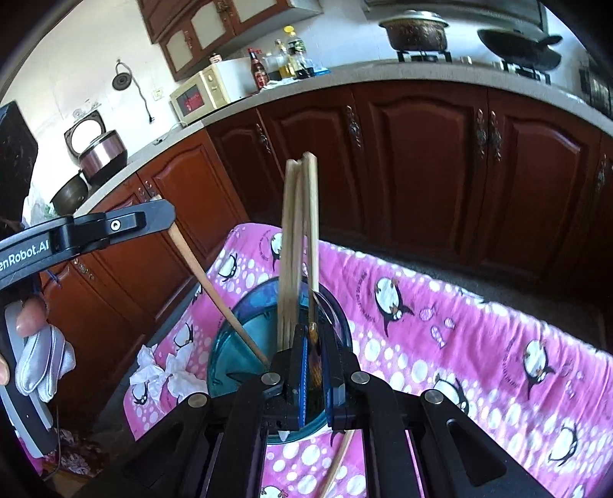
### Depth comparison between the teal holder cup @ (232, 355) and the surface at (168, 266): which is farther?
surface at (168, 266)

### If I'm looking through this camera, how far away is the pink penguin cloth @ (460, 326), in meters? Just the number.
0.204

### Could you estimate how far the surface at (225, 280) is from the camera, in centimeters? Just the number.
38.7

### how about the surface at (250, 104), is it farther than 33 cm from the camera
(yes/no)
yes

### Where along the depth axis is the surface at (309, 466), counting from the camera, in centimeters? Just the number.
18.7

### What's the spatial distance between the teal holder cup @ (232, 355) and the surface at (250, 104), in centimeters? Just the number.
92.6

